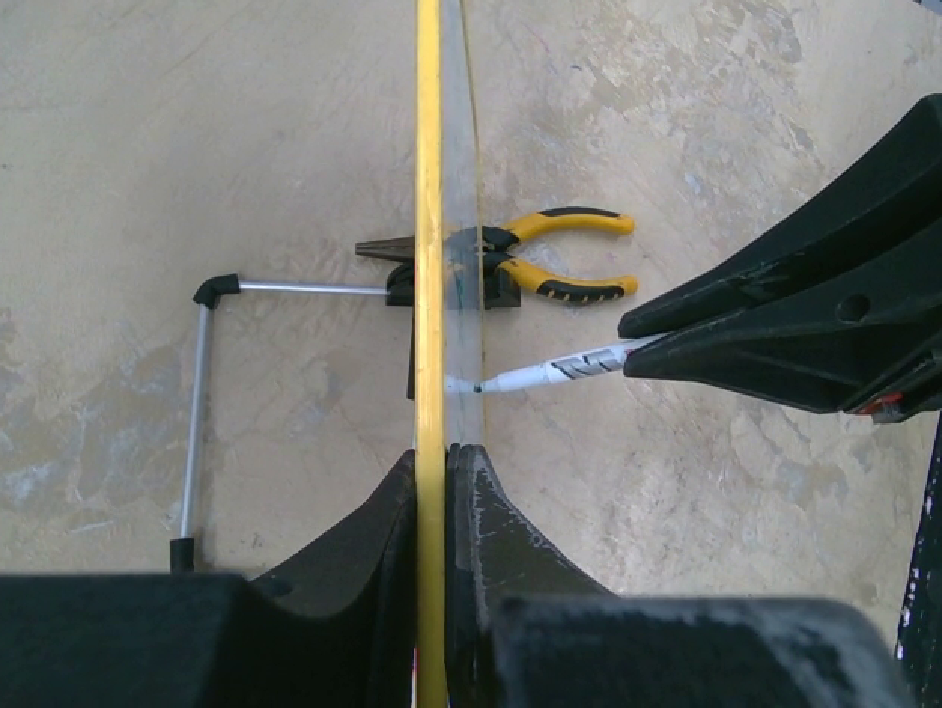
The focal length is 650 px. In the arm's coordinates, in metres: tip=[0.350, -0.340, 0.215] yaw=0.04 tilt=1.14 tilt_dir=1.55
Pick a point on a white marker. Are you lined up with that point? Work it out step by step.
White marker: at (592, 362)
Going straight down, the gripper lands at: (446, 458)
Gap right in the picture ≈ 0.064 m
Gap up in the picture ≈ 0.049 m
Picture right, in the arm's axes = (cos(yaw), sin(yaw)) = (cos(0.04), sin(0.04)) = (0.999, 0.040)
Picture up, in the arm's axes = (-sin(yaw), cos(yaw)) = (-0.040, 0.999)
Move = gap right × picture right + gap up × picture up = 0.064 × (0.999, 0.040) + 0.049 × (-0.040, 0.999) = (0.062, 0.052) m
Goal = tip + move = (0.350, -0.340) + (0.062, 0.052) = (0.412, -0.288) m
Distance to move = √(0.062² + 0.052²) = 0.081 m
Lined up (within 0.02 m)? 0.081 ≥ 0.02, so no
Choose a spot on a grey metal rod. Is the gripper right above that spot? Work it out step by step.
Grey metal rod: at (202, 320)
Going straight down, the gripper lands at: (446, 458)
Gap right in the picture ≈ -0.112 m
Gap up in the picture ≈ 0.095 m
Picture right, in the arm's axes = (cos(yaw), sin(yaw)) = (cos(0.04), sin(0.04)) = (0.999, 0.040)
Picture up, in the arm's axes = (-sin(yaw), cos(yaw)) = (-0.040, 0.999)
Move = gap right × picture right + gap up × picture up = -0.112 × (0.999, 0.040) + 0.095 × (-0.040, 0.999) = (-0.116, 0.090) m
Goal = tip + move = (0.350, -0.340) + (-0.116, 0.090) = (0.234, -0.250) m
Distance to move = √((-0.116)² + 0.090²) = 0.147 m
Lined up (within 0.02 m)? 0.147 ≥ 0.02, so no
